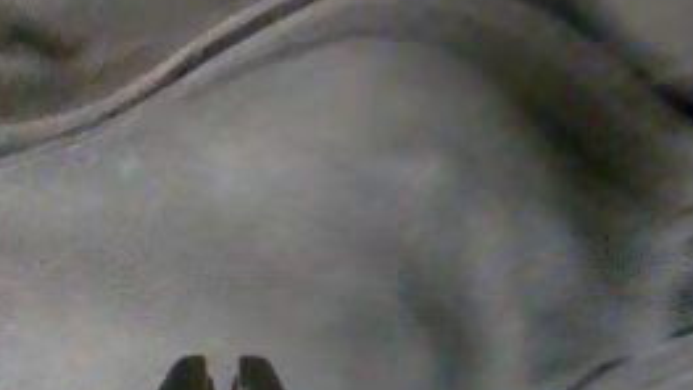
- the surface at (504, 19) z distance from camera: 138mm.
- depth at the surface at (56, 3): 130mm.
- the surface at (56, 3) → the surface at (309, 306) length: 67mm.
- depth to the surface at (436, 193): 148mm.
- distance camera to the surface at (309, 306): 153mm.
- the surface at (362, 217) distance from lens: 148mm.
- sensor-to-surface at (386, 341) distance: 157mm.
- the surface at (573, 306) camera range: 159mm.
